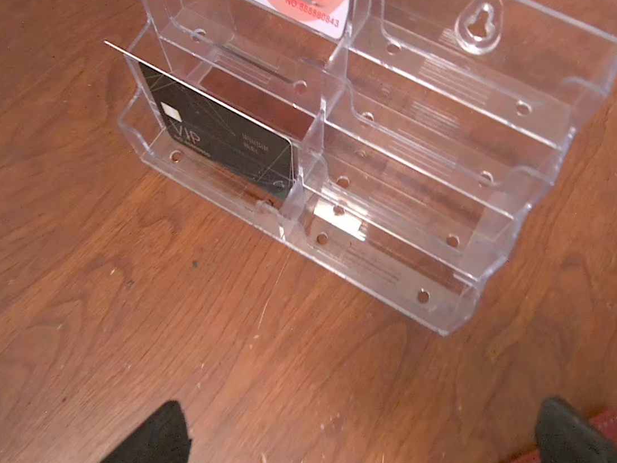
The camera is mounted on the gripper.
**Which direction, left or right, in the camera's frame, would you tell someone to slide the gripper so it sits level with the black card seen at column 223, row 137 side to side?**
left

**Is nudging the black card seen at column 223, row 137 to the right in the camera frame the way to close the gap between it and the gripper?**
yes

